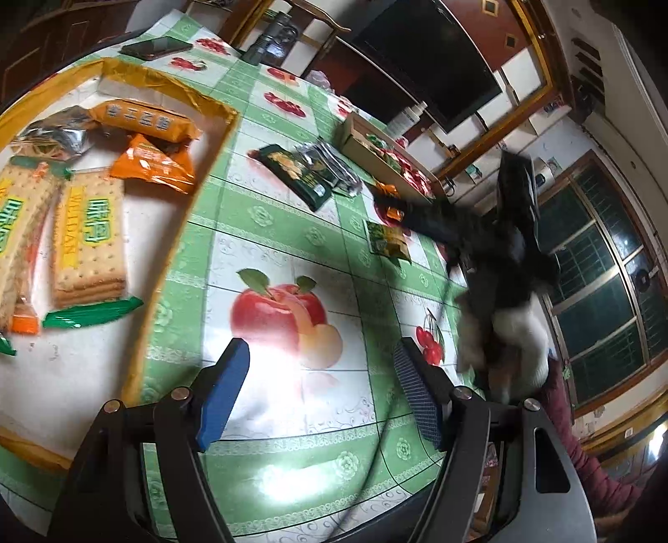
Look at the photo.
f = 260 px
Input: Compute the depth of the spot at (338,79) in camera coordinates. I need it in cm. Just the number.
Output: 134.7
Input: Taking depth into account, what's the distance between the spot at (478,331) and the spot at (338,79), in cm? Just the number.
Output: 177.3
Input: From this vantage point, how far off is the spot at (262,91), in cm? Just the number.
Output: 36.8
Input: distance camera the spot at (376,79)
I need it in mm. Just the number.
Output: 1354
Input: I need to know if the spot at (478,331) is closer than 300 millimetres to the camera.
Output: yep
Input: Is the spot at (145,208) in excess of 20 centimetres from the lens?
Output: nope
